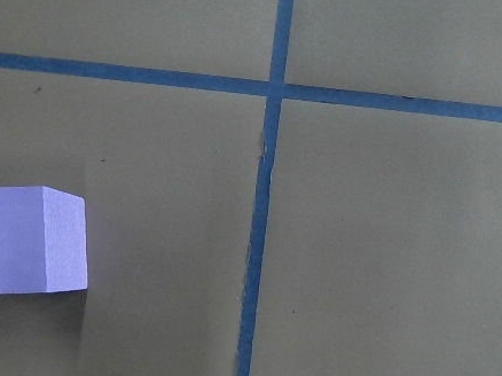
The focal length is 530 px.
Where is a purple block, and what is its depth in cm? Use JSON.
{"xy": [10, 239], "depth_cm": 29.3}
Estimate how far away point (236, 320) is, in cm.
35.3
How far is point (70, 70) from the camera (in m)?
0.353
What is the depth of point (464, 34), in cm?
35.3
